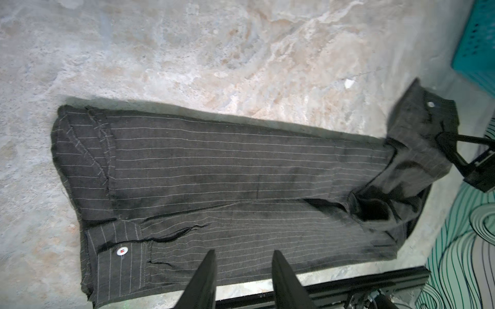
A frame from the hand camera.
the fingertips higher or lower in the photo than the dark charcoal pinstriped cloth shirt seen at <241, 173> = lower
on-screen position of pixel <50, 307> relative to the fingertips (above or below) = below
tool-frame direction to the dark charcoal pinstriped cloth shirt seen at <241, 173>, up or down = down
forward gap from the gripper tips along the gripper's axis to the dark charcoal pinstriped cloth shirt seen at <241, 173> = 15.6 centimetres
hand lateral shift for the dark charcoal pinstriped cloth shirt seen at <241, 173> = left 0.2 centimetres
